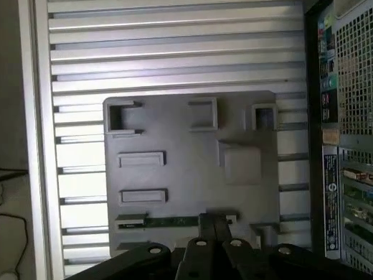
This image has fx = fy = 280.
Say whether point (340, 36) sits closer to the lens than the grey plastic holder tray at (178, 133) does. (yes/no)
yes

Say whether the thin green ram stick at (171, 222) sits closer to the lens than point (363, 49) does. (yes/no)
no

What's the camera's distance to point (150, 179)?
35.5 cm

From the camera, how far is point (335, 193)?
34.4 cm

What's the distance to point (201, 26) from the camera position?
35.9 cm

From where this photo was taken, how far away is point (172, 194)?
35.6 cm

